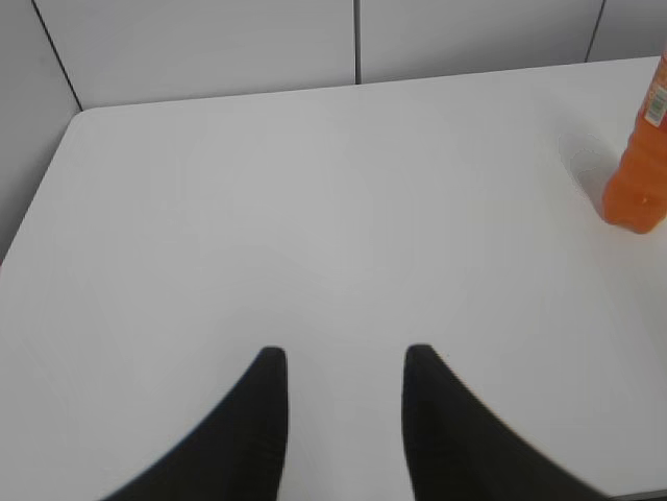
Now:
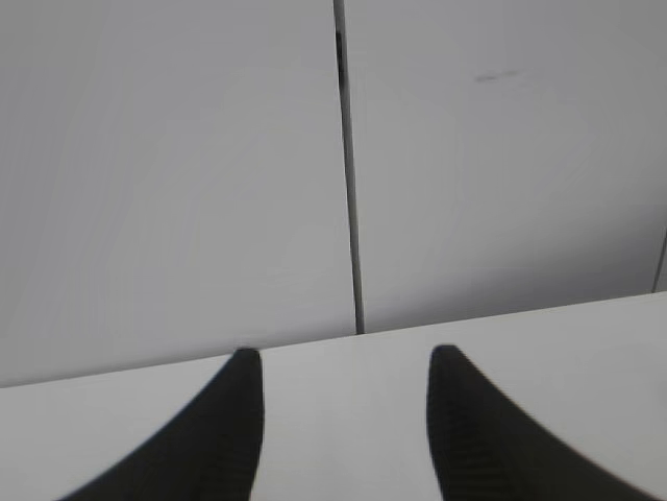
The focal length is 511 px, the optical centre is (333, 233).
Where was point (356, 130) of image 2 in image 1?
out of view
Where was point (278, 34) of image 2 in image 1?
out of view
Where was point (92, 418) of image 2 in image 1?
[185, 119]
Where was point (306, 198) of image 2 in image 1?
out of view
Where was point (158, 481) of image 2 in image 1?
on the gripper
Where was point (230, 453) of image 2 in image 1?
on the gripper
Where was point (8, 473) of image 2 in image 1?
[140, 141]
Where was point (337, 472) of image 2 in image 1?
[338, 145]
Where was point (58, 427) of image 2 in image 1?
[165, 122]
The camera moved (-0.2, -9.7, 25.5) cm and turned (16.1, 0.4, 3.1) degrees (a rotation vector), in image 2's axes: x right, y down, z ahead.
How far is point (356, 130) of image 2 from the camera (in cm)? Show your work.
Same point in image 1: out of view, so can't triangulate
Depth: about 42.3 cm
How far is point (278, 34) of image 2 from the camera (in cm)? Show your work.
Same point in image 1: out of view, so can't triangulate
Depth: about 38.2 cm
